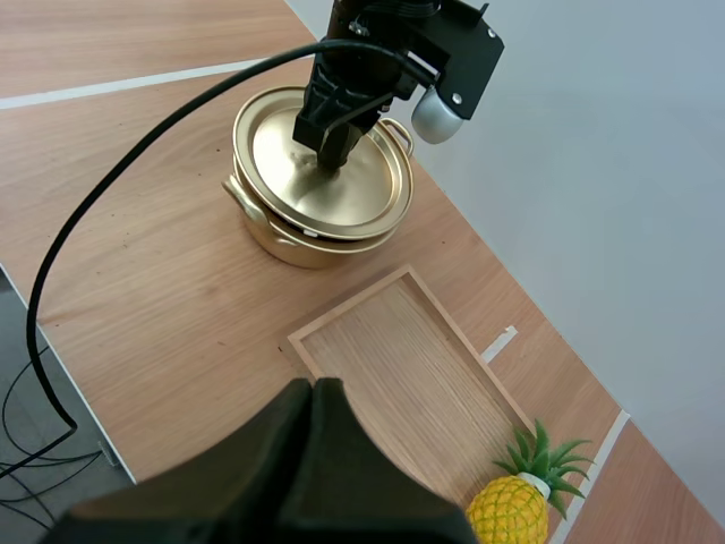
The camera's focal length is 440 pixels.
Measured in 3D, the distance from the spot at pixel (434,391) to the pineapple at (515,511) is 12.1 centimeters.
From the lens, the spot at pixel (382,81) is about 30.2 centimeters away.
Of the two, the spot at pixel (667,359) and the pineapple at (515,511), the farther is the spot at pixel (667,359).
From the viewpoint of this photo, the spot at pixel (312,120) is 28.7 centimeters away.
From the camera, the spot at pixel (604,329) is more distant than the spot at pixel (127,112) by 6.8 centimeters.
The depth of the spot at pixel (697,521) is 48.7 centimeters.
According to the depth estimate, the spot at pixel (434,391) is 41.7 centimeters from the camera.
